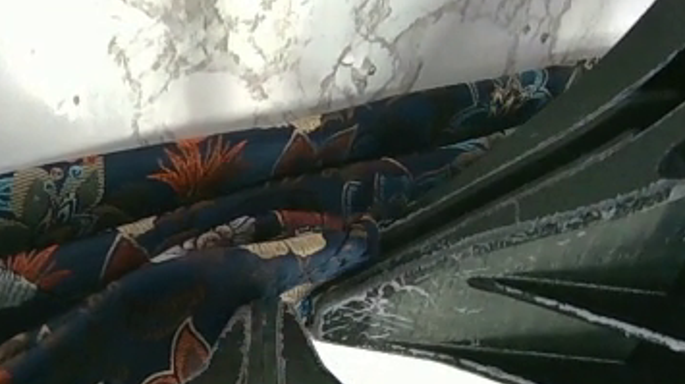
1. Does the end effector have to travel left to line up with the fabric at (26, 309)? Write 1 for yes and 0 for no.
1
